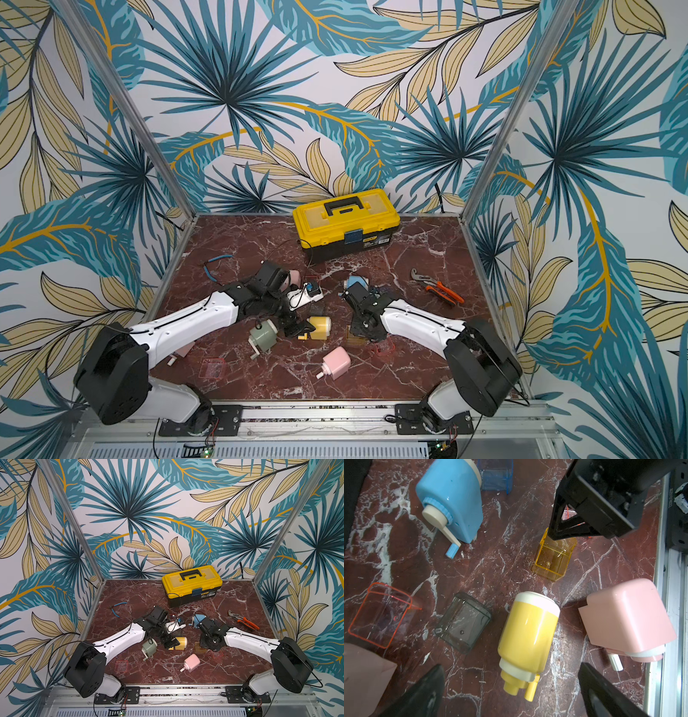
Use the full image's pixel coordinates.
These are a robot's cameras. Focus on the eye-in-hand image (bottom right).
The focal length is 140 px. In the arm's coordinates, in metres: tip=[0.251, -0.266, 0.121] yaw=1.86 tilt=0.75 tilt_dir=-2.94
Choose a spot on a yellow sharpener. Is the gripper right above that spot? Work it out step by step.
Yellow sharpener: at (528, 635)
Spot straight below the gripper: (509, 660)
Error right in the image ~ 0.017 m
Error up in the image ~ 0.019 m
Image right, in the arm's axes = (cos(yaw), sin(yaw)) = (cos(1.86), sin(1.86)) = (-0.285, 0.958)
Image up, in the arm's axes = (-sin(yaw), cos(yaw)) = (-0.958, -0.285)
Move = error right * image right + error up * image up = 0.017 * (-0.285, 0.958) + 0.019 * (-0.958, -0.285) = (-0.023, 0.011) m
Target = tip + move = (0.251, -0.266) + (-0.023, 0.011) = (0.228, -0.255) m
Length of the move = sqrt((-0.023)**2 + 0.011**2) = 0.025 m
Lined up (within 0.02 m)? 0.025 >= 0.02, so no
